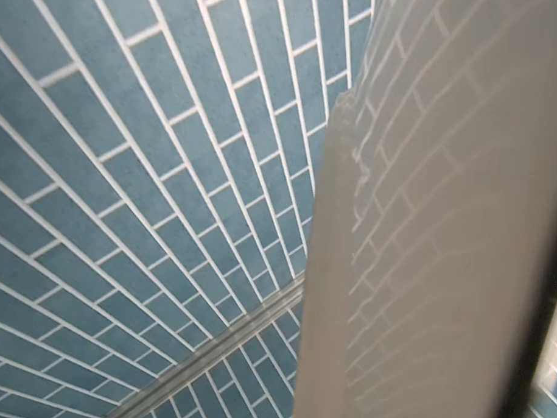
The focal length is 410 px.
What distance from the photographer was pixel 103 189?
0.49 m

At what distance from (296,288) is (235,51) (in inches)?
19.91

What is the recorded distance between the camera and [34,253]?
49.1cm

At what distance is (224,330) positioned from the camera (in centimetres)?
82.7

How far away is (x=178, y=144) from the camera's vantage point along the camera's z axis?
50.8cm

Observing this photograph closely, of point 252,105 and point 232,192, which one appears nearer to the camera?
point 252,105

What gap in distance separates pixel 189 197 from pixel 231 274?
203mm

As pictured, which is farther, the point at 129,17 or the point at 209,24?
the point at 209,24

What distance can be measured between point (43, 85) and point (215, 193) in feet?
0.79

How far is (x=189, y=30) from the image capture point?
43.5 centimetres

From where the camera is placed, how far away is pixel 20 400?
0.63 meters

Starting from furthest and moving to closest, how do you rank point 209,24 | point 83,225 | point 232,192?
point 232,192 → point 83,225 → point 209,24

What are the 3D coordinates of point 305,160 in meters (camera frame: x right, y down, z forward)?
(0.045, -0.067, 0.649)

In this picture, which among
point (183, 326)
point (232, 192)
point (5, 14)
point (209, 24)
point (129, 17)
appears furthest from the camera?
point (183, 326)

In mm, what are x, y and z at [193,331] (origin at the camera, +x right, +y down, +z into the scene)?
(-153, 217, 770)

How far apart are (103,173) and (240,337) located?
18.01 inches

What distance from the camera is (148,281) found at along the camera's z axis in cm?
62.1

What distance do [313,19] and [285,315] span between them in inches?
21.10

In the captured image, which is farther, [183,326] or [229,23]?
[183,326]

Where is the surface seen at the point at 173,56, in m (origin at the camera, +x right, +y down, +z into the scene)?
(-0.104, -0.141, 0.442)

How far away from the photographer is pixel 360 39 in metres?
0.56

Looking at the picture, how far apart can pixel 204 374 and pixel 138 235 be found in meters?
0.37

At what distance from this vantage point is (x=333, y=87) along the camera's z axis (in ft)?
1.92
